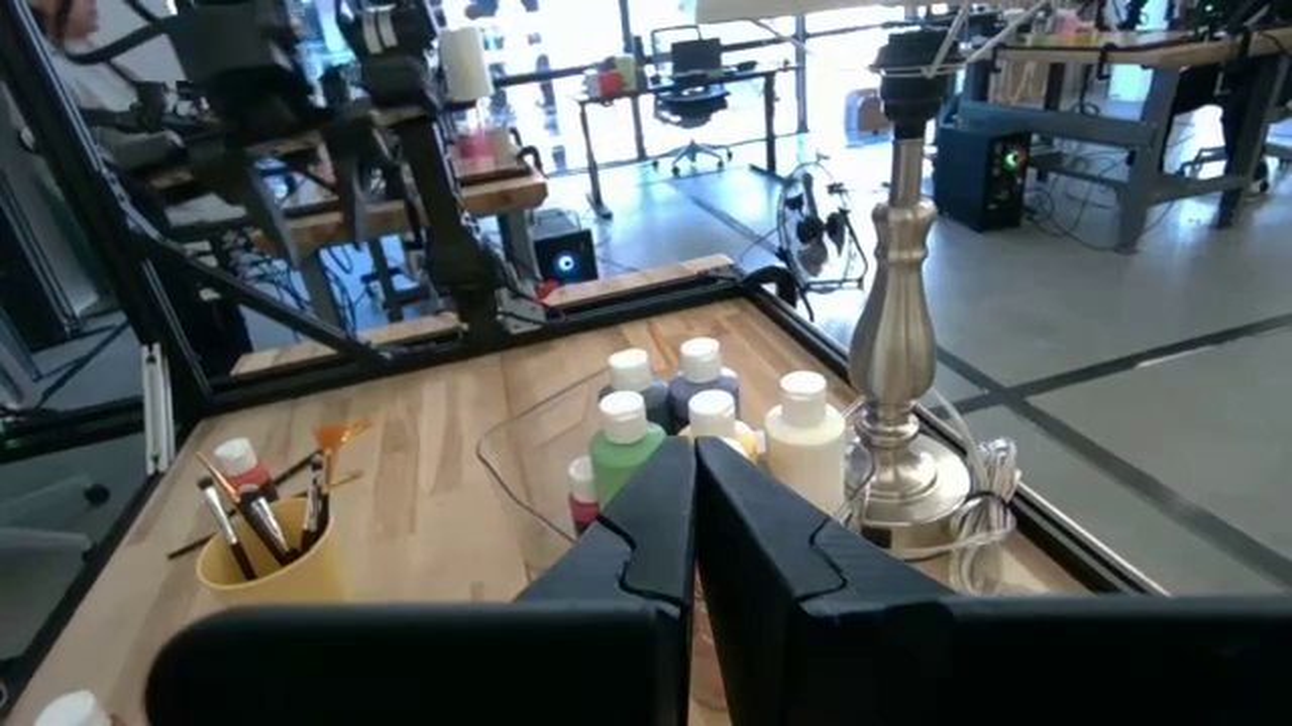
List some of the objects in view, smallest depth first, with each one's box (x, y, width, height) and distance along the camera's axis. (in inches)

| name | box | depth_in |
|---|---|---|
| white paint bottle | [765, 371, 81, 145] | 15.5 |
| green paint bottle | [589, 391, 77, 119] | 15.6 |
| yellow cup | [196, 498, 151, 107] | 16.2 |
| paintbrush | [238, 484, 63, 83] | 17.2 |
| paintbrush | [301, 454, 28, 99] | 17.3 |
| red paint bottle | [569, 456, 31, 78] | 17.9 |
| silver table lamp | [848, 30, 123, 525] | 18.7 |
| red paint bottle | [214, 438, 65, 64] | 21.2 |
| paintbrush | [313, 419, 58, 71] | 28.3 |
| black computer tower | [533, 214, 65, 70] | 77.7 |
| black fan | [777, 163, 91, 129] | 102.1 |
| black computer tower | [933, 127, 97, 105] | 121.4 |
| black office chair | [652, 26, 81, 149] | 156.4 |

